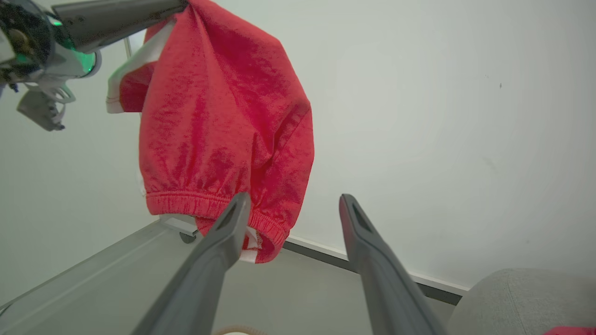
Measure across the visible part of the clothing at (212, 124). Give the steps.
Physical size ≈ 18.1 cm
Opposite edges: (116, 71), (307, 178)
Size in the image = sqrt((307 - 116)^2 + (178 - 71)^2) = 219 px
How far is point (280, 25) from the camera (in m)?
0.594
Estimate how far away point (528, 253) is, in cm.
51.7
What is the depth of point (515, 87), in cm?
42.4
